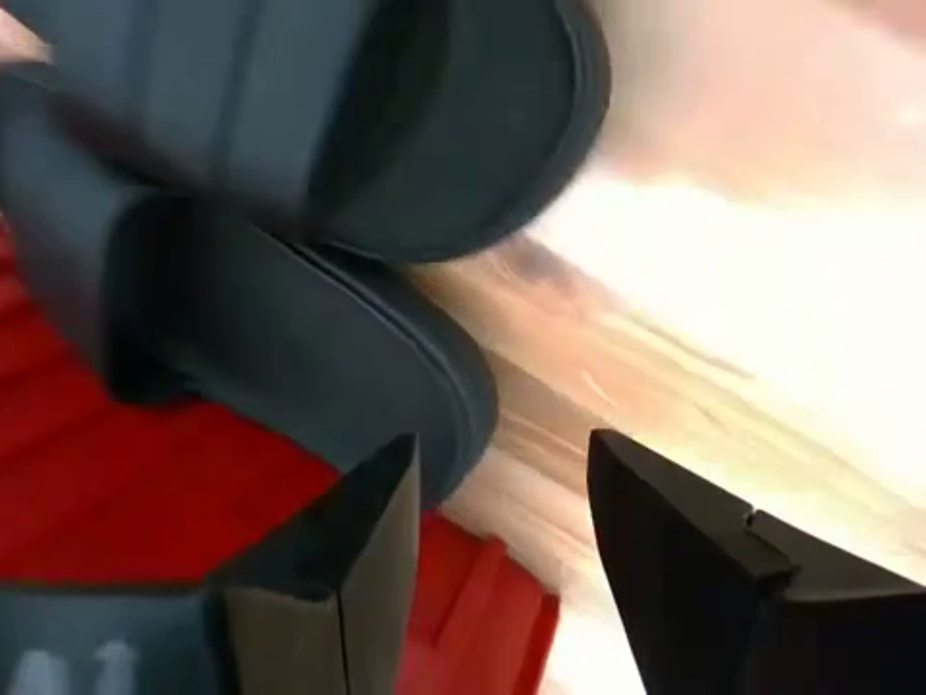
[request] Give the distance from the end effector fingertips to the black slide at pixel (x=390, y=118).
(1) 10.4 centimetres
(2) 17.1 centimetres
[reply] 1
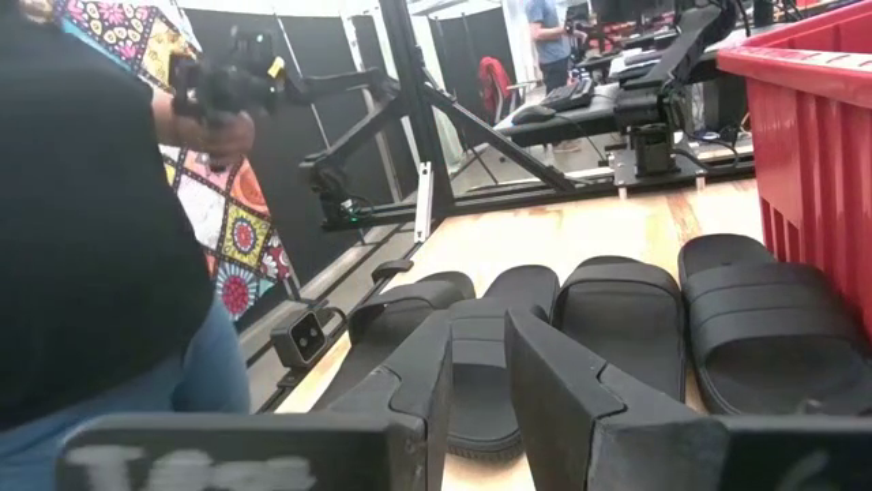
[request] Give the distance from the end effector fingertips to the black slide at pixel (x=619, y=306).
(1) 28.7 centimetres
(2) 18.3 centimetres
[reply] 1
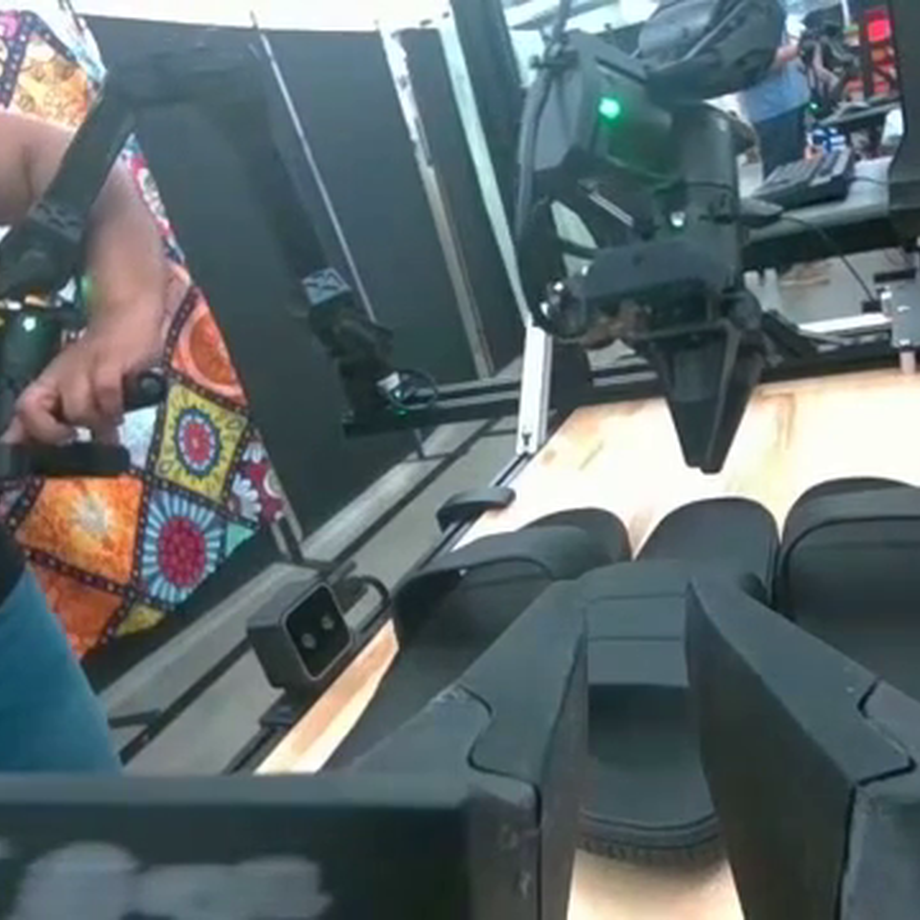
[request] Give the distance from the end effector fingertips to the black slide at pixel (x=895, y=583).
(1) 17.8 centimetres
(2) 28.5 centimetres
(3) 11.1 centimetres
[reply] 2
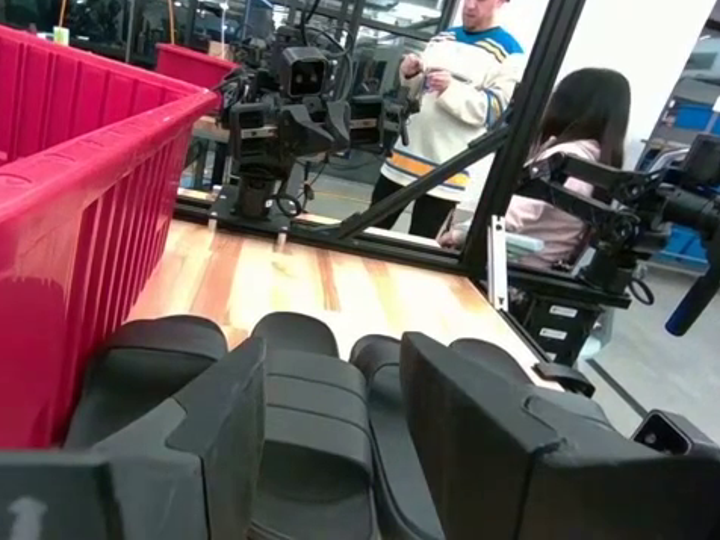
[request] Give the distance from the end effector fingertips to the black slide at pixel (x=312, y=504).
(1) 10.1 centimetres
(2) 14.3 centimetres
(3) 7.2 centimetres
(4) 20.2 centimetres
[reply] 4
